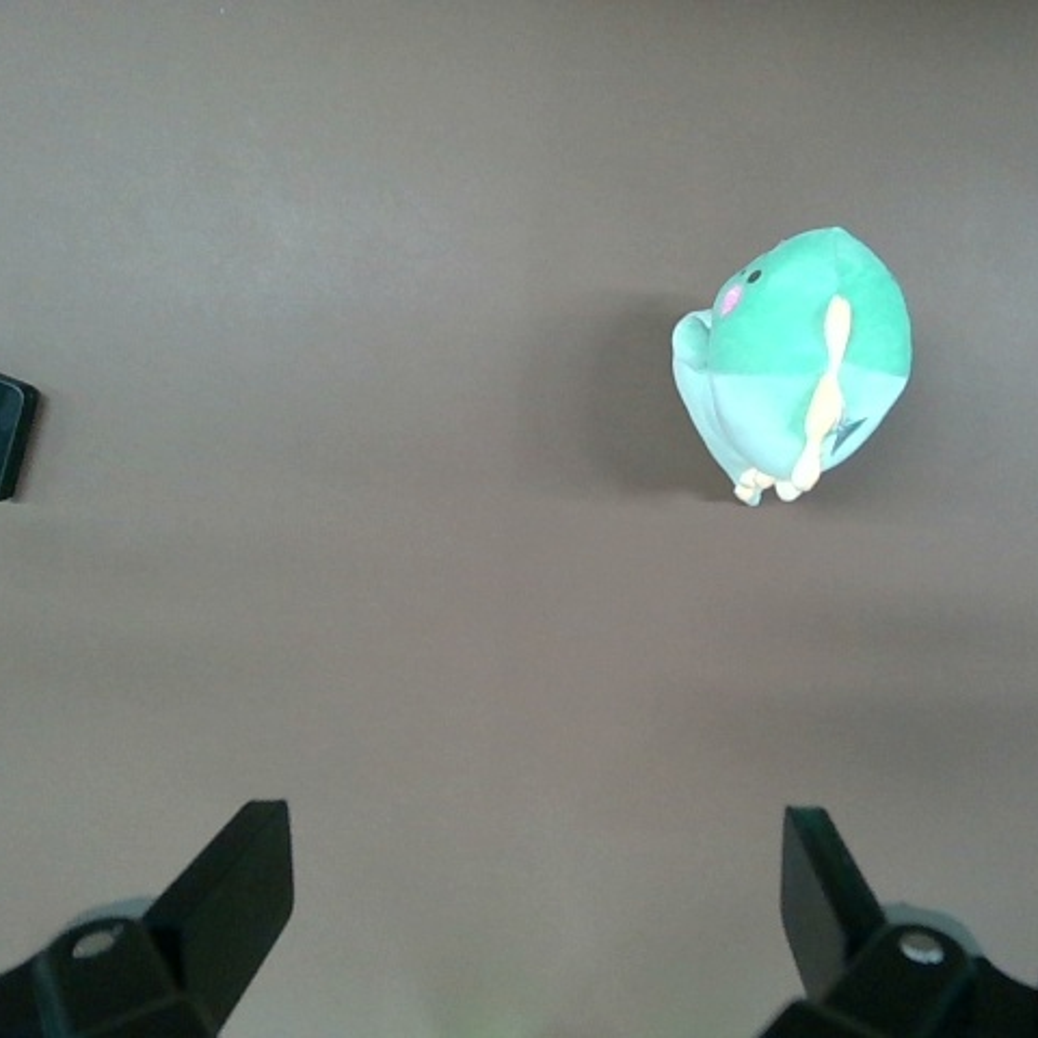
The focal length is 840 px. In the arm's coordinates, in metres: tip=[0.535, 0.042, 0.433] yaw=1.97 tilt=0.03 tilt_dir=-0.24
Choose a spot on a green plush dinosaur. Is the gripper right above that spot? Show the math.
Green plush dinosaur: pixel (790, 373)
Where the gripper would land: (588, 522)
Error right in the image: about 0.103 m
Error up in the image: about 0.097 m
Image right, in the arm's axes = (cos(yaw), sin(yaw)) = (cos(1.97), sin(1.97)) = (-0.389, 0.921)
Image up, in the arm's axes = (-sin(yaw), cos(yaw)) = (-0.921, -0.389)
Move = error right * image right + error up * image up = 0.103 * (-0.389, 0.921) + 0.097 * (-0.921, -0.389) = (-0.129, 0.057) m
Target = tip + move = (0.535, 0.042) + (-0.129, 0.057) = (0.406, 0.099) m
Length of the move = sqrt((-0.129)^2 + 0.057^2) = 0.141 m
Lined up (within 0.02 m)? 0.141 >= 0.02, so no
